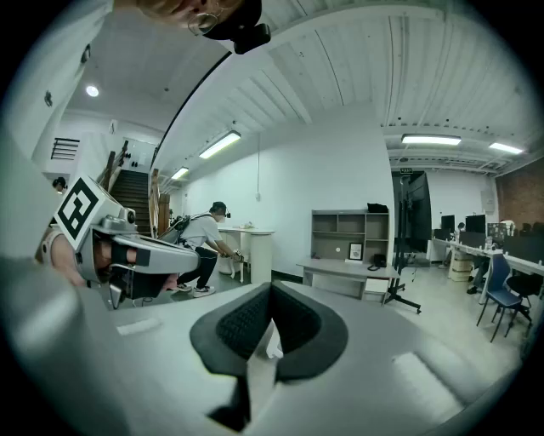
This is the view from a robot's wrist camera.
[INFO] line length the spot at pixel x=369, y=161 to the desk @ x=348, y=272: 1.31 meters
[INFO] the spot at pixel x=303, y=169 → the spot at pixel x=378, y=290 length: 1.71 meters
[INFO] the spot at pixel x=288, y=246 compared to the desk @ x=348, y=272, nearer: the desk @ x=348, y=272
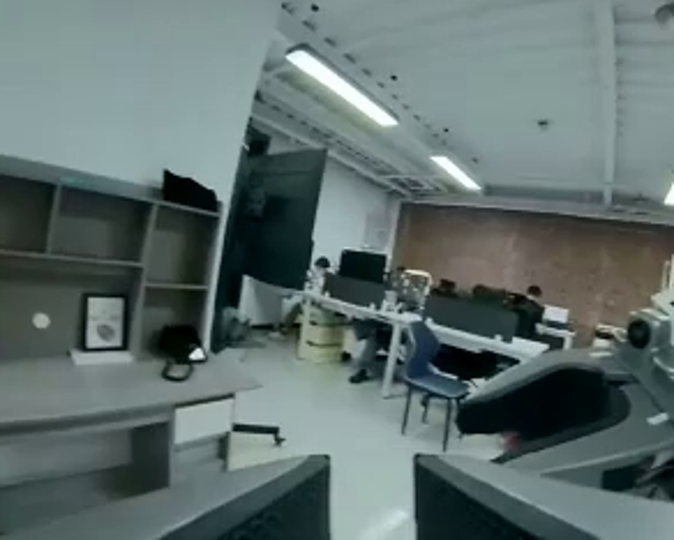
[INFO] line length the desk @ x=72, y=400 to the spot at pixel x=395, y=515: 1.47 meters
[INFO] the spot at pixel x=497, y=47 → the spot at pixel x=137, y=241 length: 2.62 meters
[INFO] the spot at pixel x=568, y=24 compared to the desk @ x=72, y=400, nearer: the desk @ x=72, y=400
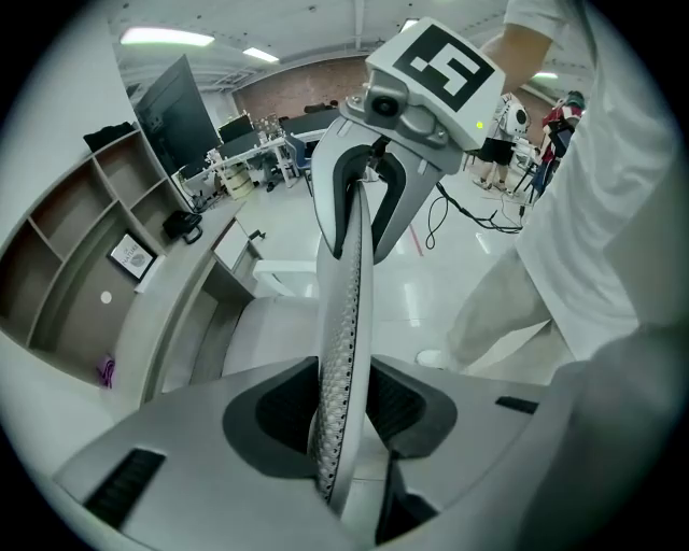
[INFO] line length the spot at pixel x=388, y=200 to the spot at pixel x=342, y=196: 0.04 meters
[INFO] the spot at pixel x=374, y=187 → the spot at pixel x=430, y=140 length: 2.25 meters
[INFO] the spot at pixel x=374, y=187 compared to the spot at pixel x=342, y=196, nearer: the spot at pixel x=342, y=196
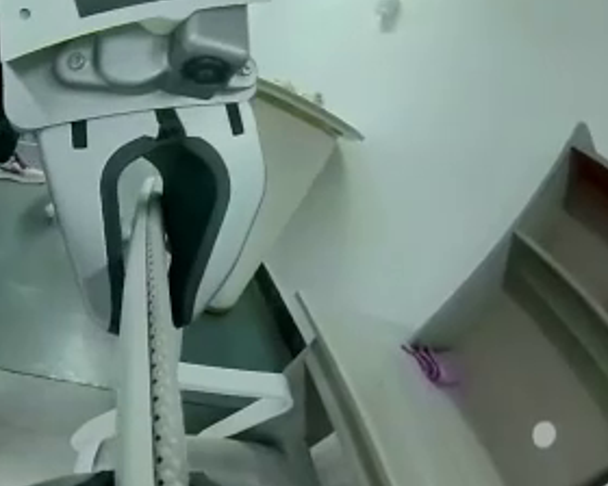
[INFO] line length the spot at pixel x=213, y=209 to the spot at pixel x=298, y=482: 0.88 meters
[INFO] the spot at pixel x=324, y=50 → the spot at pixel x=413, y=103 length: 0.78 meters
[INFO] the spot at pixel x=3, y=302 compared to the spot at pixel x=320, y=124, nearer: the spot at pixel x=3, y=302
